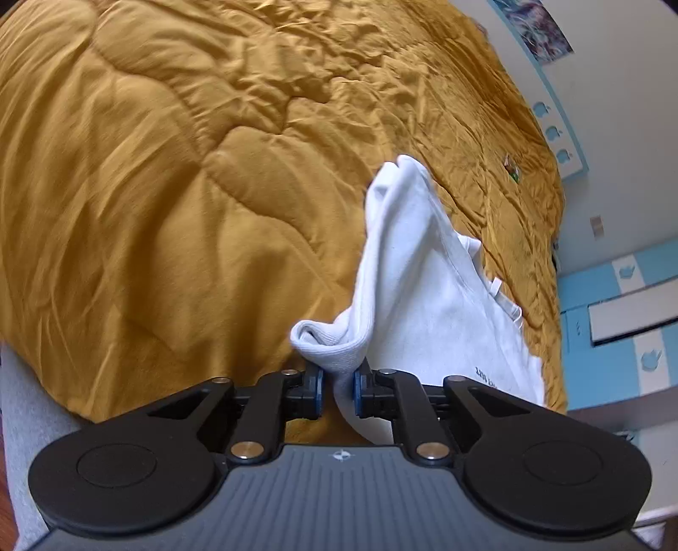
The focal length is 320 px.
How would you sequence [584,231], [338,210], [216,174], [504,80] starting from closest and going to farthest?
[216,174] → [338,210] → [504,80] → [584,231]

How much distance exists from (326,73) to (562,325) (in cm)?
228.1

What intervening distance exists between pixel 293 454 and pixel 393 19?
1.069 meters

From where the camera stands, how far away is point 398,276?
20.6 cm

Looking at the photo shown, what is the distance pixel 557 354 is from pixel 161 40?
1109mm

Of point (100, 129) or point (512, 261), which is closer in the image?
point (100, 129)

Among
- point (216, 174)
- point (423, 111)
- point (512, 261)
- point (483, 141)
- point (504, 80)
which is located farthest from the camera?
point (504, 80)

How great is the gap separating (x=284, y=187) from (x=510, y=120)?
1660mm

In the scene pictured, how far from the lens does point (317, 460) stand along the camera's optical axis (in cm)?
5.7

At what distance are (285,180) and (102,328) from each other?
0.128 metres

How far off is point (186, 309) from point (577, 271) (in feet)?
9.054

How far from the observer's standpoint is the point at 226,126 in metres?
0.154

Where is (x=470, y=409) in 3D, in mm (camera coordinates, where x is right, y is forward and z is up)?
(34, 74, -33)

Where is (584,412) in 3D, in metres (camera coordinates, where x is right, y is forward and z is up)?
(1.442, 1.338, -0.754)

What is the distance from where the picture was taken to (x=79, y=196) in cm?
9.4

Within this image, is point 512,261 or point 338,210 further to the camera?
point 512,261

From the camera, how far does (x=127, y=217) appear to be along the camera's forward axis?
10.6 cm

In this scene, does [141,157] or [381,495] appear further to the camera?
[141,157]

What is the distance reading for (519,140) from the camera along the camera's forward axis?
1.330 meters

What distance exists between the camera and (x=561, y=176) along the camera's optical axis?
1.618m

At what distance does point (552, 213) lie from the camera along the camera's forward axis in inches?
56.63

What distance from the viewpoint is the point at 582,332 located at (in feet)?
5.441

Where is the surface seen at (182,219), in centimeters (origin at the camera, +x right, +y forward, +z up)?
(-6.8, 12.4, 2.8)
